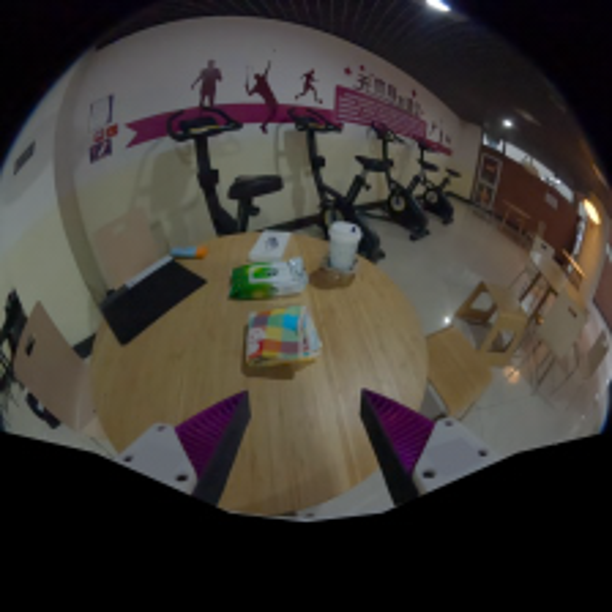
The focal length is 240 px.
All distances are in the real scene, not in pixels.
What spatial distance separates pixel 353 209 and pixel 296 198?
85.8 cm

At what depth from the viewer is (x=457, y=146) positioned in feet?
15.313

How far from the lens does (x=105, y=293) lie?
1522mm

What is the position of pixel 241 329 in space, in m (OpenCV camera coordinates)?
(-0.150, 0.056, 0.541)

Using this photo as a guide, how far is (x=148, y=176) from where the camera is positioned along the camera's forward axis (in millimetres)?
1391

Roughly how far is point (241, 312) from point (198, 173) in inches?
54.68

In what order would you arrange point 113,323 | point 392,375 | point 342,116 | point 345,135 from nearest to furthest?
point 392,375, point 113,323, point 342,116, point 345,135

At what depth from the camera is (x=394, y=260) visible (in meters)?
2.508

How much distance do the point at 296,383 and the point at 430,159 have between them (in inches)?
222.67

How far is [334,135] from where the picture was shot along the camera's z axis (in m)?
2.324

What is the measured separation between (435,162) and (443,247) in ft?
10.129

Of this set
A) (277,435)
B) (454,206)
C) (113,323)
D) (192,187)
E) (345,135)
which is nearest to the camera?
(277,435)

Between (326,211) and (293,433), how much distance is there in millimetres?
2154

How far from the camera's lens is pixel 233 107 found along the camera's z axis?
1.464 metres

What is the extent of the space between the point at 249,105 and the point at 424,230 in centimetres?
270.7

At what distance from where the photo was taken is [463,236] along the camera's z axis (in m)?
3.349

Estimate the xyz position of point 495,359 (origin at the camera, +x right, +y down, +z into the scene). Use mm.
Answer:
(1423, 407, 1329)

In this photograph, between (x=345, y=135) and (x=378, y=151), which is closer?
(x=345, y=135)

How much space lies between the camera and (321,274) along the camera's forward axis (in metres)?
0.720

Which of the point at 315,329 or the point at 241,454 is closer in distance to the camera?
the point at 241,454

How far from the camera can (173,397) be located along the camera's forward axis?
0.393 meters

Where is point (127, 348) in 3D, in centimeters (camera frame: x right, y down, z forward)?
(-44.4, 10.7, 46.0)

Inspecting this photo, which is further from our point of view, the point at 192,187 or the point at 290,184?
the point at 290,184
